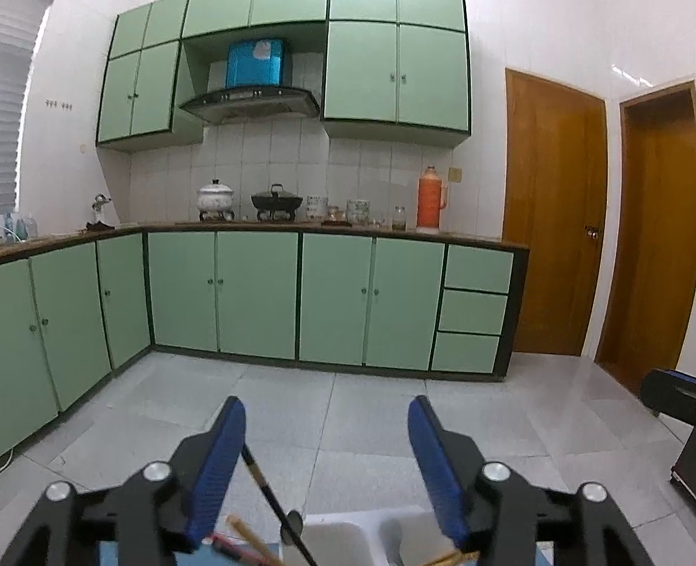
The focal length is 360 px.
Relative to the camera, the spot at pixel 247,387 sits at a depth of 1.69 m.
The direct distance between the spot at pixel 144,187 and the spot at pixel 490,165 works out to 2.51 m.
The distance between the lens and the spot at pixel 180,305 is 1.92 m.
The picture puts the spot at pixel 144,187 at a depth of 2.33 m.
Measured from the camera, the farther of the spot at pixel 141,261 and the spot at pixel 490,165 is the spot at pixel 490,165.
Out of the spot at pixel 567,489 and the spot at pixel 606,255, closest to the camera is the spot at pixel 567,489.
